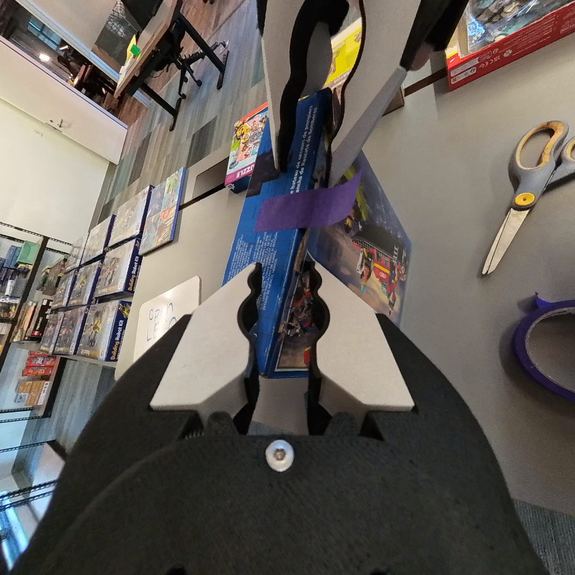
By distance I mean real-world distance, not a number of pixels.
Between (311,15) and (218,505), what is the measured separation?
0.192 metres

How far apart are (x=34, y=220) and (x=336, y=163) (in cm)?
547.4

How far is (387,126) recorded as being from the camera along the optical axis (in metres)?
0.438

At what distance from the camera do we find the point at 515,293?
0.278m

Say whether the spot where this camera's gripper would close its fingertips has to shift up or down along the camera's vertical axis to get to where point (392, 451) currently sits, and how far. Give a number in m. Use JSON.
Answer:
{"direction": "down", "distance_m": 0.049}

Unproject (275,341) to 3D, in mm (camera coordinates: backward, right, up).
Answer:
(-136, -6, -30)

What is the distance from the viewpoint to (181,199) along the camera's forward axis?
0.855m

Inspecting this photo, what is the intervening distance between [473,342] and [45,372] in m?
4.931

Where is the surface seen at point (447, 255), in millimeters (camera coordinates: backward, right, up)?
(-327, 218, 43)

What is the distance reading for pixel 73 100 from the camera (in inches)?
165.87

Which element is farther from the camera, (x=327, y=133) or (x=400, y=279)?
(x=400, y=279)

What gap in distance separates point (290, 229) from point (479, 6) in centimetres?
52.0

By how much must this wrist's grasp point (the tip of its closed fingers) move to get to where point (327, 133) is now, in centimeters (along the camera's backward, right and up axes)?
(-1.0, 2.8, 9.0)

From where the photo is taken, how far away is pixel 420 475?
0.047m

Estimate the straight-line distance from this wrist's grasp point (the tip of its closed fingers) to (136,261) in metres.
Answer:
1.014

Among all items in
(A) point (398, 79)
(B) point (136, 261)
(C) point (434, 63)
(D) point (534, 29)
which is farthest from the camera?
(B) point (136, 261)

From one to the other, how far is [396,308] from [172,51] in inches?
148.41

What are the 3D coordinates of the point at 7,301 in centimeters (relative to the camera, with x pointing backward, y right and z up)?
(-309.6, -359.9, -18.3)

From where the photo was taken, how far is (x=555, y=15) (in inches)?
11.60

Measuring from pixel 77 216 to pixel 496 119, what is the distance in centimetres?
565.0

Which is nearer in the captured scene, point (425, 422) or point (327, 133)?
point (425, 422)

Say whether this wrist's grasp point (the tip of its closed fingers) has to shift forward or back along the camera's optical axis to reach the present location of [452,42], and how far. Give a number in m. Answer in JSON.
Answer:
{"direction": "forward", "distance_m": 0.213}

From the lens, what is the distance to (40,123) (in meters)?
3.952

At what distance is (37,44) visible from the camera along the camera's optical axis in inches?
155.27

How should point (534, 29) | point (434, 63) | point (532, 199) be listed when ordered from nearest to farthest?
1. point (532, 199)
2. point (534, 29)
3. point (434, 63)

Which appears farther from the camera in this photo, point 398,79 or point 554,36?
point 554,36

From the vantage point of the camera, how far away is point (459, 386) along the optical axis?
11.22 inches
